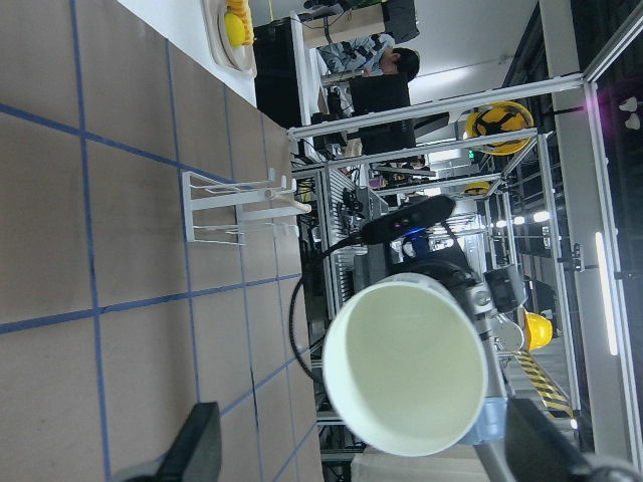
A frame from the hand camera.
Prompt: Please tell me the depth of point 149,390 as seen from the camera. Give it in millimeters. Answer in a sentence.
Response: Point 149,390 lies at roughly 754mm from the camera.

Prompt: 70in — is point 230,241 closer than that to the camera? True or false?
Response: true

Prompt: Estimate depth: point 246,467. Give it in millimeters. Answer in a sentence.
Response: Point 246,467 appears at a camera distance of 1046mm.

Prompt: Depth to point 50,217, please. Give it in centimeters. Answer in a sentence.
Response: From the lens, point 50,217 is about 60.4cm away.

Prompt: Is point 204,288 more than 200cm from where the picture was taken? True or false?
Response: false

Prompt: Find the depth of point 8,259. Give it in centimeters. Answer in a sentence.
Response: Point 8,259 has a depth from the camera of 53.9cm.

